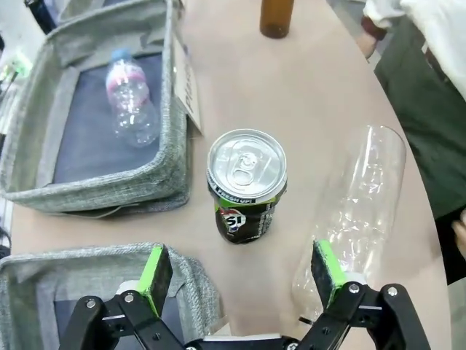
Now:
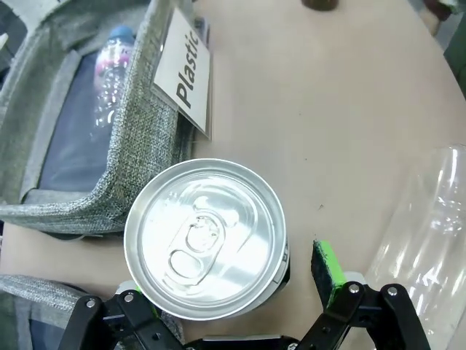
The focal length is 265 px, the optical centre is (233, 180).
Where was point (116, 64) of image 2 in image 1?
[126, 80]
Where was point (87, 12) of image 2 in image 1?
[87, 34]
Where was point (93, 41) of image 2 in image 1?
[90, 59]
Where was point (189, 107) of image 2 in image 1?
[192, 112]
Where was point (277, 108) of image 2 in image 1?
[249, 113]
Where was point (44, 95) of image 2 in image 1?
[49, 104]
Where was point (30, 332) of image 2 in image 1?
[55, 314]
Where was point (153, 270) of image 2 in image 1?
[225, 181]
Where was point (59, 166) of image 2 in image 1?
[74, 163]
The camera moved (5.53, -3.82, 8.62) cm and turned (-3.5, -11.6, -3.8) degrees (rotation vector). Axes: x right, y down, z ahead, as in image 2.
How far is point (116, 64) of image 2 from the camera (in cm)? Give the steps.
In image 1: (126, 80)
Lens distortion: too large to triangulate
Estimated depth ≈ 22.7 cm
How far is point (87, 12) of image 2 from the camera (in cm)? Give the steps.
In image 1: (87, 34)
Lens distortion: too large to triangulate
Estimated depth ≈ 27.7 cm
